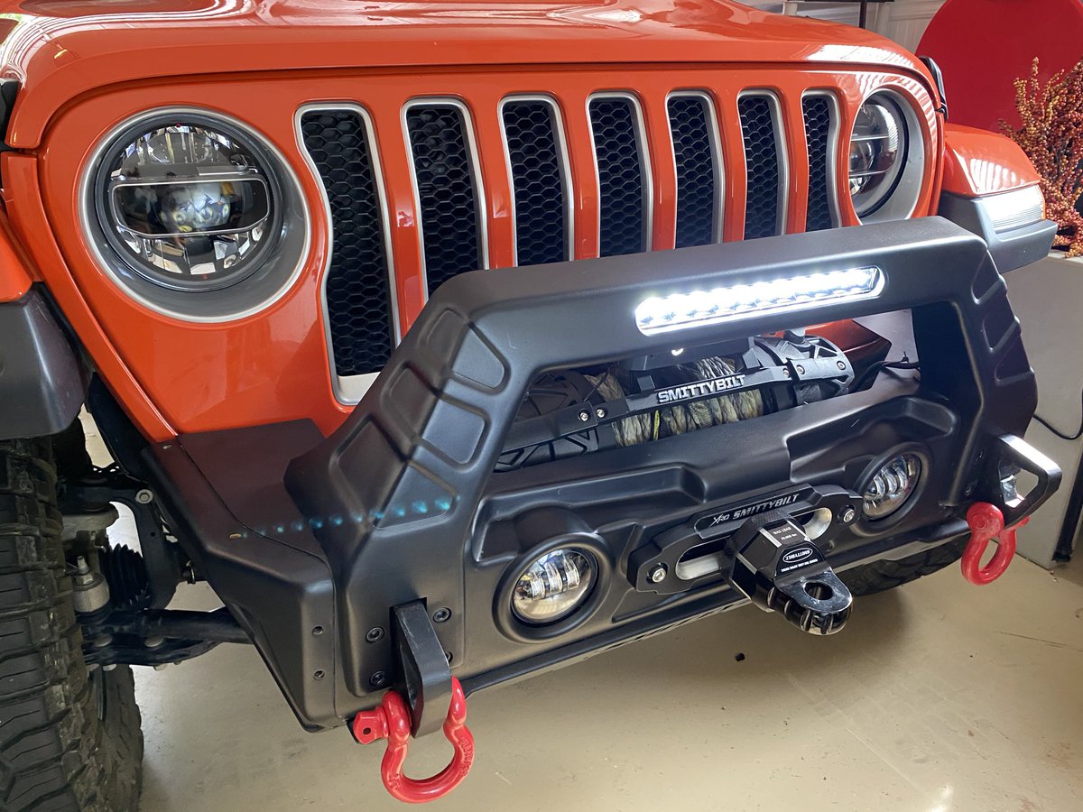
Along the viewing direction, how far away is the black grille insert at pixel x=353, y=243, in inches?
Close to 59.1 in.
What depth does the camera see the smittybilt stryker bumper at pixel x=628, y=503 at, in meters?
Roughly 1.438 m from the viewpoint.
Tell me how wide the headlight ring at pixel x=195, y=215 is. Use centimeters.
Approximately 26.0 cm.
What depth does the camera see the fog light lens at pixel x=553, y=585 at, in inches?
About 55.0 in.
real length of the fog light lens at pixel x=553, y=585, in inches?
My estimate is 4.2 in.
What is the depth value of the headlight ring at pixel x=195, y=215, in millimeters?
1395 mm, roughly.
